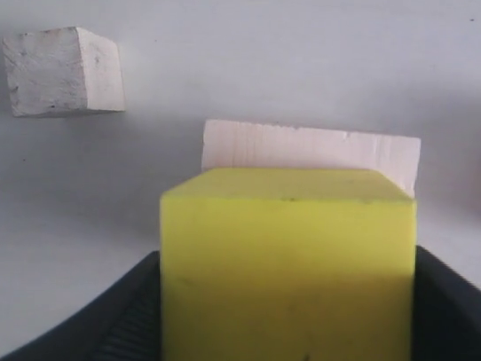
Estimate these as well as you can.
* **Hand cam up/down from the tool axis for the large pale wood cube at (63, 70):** Up
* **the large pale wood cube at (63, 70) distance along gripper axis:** 4 inches
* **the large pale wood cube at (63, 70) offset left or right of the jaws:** Left 4 inches
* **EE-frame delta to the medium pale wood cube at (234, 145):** Left 1 inch; up 1 inch; forward 2 inches
